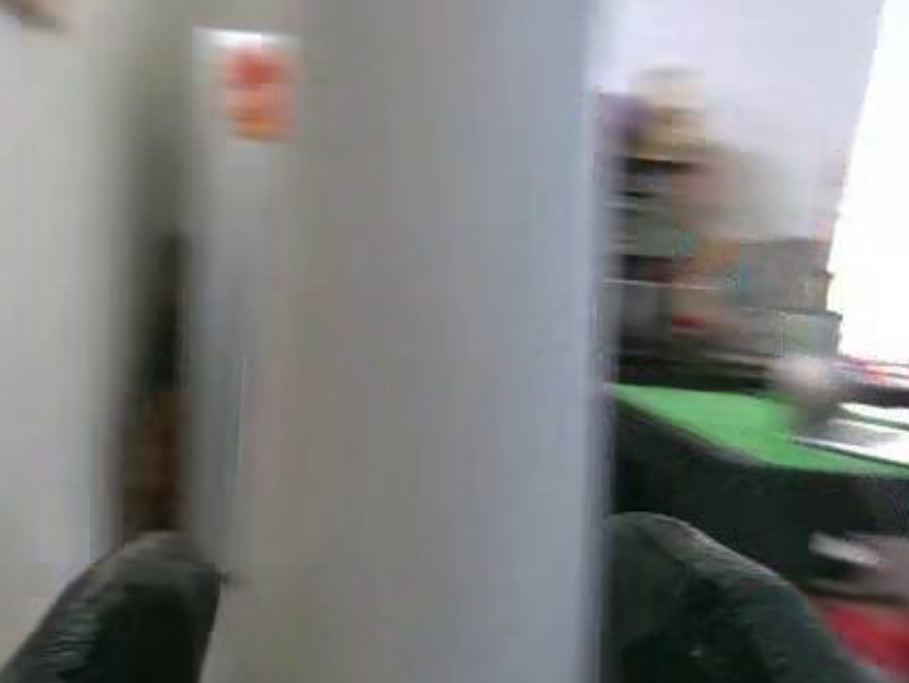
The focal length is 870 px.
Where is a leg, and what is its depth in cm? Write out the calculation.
Pixel: (416, 484)
Opposite edges: (252, 456), (600, 464)
Size in the image = sqrt((600 - 252)^2 + (464 - 456)^2) = 348 px
Actual size ≈ 3.0 cm
Depth = focal length * actual size / size in the image = 870 * 3.0 / 348 = 7.5 cm
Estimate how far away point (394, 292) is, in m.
0.074
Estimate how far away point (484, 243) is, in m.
0.074
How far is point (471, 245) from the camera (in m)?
0.074
